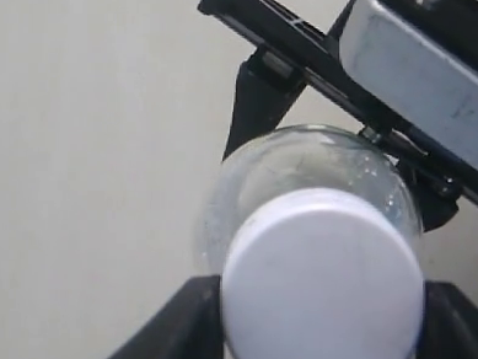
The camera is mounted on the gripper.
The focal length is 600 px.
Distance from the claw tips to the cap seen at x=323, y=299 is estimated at 1.2 centimetres.
